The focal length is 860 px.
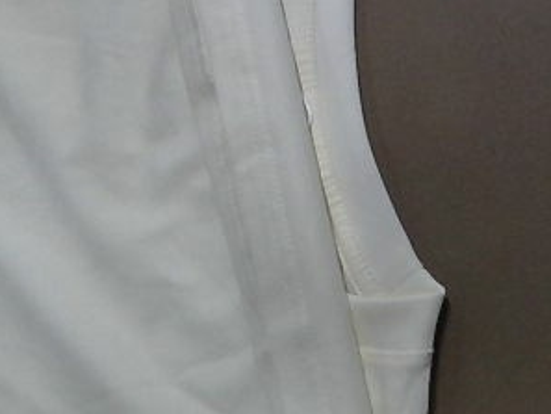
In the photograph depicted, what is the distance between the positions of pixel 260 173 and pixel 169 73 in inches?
2.75

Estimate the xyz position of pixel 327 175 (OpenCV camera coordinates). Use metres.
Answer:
(0.021, -0.013, 0.346)

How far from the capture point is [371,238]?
33.3 cm

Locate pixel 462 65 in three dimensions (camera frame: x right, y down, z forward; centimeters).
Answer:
(7.1, -5.3, 32.0)

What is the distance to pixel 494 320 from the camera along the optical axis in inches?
11.98

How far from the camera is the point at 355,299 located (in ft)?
1.092

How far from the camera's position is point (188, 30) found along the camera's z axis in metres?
0.390

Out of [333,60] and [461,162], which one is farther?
[333,60]

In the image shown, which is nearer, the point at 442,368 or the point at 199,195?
the point at 442,368

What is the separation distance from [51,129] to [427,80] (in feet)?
0.644

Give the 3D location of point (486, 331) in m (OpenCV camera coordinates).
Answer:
(0.077, 0.045, 0.305)

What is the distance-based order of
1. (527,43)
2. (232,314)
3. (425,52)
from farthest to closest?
(232,314) > (425,52) > (527,43)

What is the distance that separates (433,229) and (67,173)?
0.623 ft

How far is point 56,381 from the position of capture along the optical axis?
41.4cm

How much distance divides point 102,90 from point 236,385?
155mm

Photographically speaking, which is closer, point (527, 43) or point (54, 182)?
point (527, 43)

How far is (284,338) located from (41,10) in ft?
0.700

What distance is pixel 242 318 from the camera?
0.361 m

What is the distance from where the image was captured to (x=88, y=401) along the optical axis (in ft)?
1.316

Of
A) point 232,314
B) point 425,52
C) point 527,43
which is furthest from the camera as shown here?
point 232,314

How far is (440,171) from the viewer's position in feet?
1.054

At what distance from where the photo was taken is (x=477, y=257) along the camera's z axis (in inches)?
12.19

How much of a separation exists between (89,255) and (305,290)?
11.9cm
